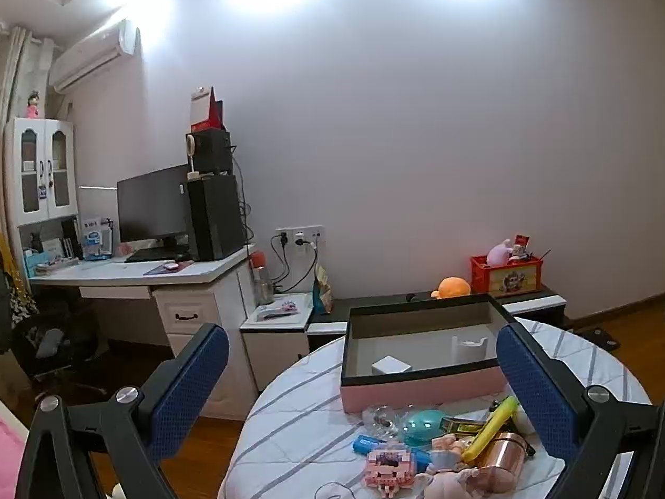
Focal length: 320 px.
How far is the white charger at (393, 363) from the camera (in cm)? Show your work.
Physical span ≈ 5.1 cm
Edge pixels: (371, 366), (406, 362)
Span in the image = √((406 − 371)² + (366 − 362)²) = 35 px
Depth = focal length × physical span ÷ span in the image = 320 × 5.1 ÷ 35 = 46.6 cm
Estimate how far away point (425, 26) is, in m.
1.425
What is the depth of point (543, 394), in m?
0.071
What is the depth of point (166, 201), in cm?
144.2
